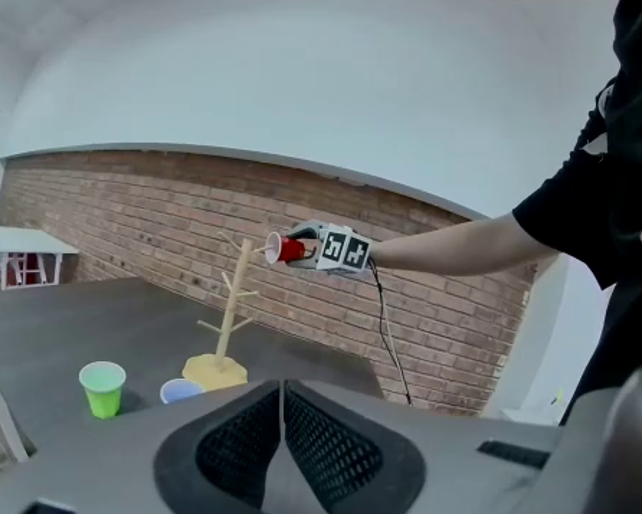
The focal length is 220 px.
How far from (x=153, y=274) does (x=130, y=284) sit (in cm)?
14.7

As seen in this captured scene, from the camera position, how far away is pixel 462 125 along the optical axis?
74.4cm

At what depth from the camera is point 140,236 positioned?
91.4cm

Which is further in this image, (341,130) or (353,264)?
(341,130)

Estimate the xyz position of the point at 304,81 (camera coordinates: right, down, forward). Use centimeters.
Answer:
(-4.0, -71.9, 76.9)

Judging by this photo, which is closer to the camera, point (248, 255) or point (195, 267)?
point (248, 255)

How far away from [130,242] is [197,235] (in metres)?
0.464

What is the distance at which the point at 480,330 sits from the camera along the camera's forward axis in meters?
0.873

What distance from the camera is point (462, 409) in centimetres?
86.5

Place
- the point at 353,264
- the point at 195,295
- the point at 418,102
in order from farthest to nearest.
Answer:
the point at 195,295 → the point at 418,102 → the point at 353,264

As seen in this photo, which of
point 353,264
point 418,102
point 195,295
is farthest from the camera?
point 195,295

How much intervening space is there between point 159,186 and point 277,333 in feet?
3.145

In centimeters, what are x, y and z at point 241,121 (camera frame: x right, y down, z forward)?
(-30.3, -55.9, 77.4)

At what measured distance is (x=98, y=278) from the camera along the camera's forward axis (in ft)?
3.003

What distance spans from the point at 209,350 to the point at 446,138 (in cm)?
109.7

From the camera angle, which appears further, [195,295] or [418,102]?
[195,295]

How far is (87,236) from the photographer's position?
92.5 cm

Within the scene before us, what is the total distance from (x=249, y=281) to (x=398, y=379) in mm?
788

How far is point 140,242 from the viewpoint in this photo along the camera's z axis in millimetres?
914

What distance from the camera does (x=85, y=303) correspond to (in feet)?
1.525

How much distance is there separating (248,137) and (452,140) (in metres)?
0.779

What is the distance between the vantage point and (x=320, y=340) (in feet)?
2.906

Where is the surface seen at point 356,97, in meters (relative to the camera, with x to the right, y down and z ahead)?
(0.155, -0.617, 0.760)
